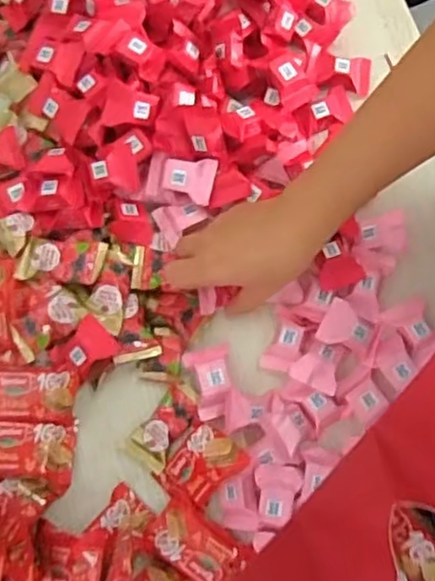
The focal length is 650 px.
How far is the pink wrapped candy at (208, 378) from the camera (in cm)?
48.8
